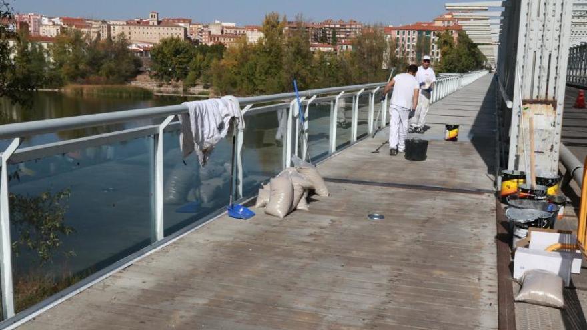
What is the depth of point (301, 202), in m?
6.648
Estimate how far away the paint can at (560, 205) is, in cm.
612.1
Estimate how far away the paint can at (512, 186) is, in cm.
704.3
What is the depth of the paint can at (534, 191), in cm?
610.2
